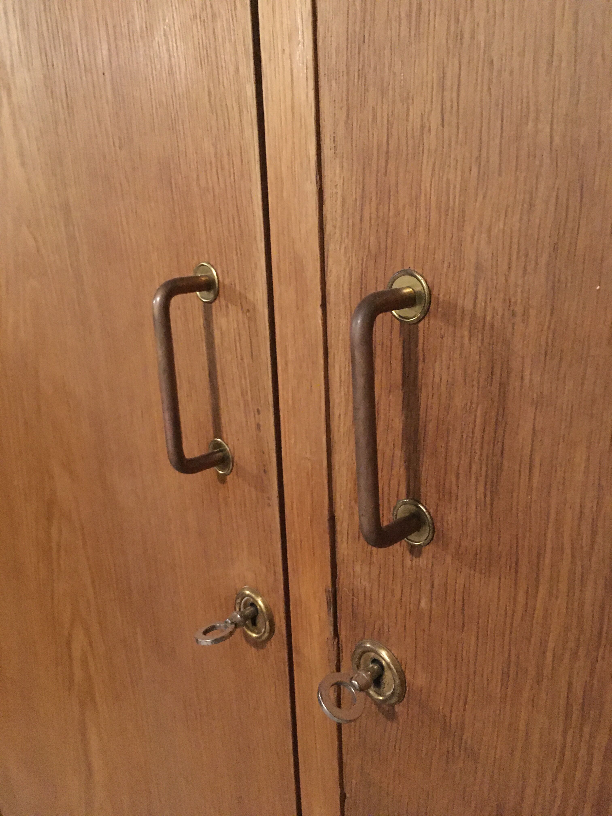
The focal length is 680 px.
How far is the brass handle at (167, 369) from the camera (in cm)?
36.5
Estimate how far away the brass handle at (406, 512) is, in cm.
27.5
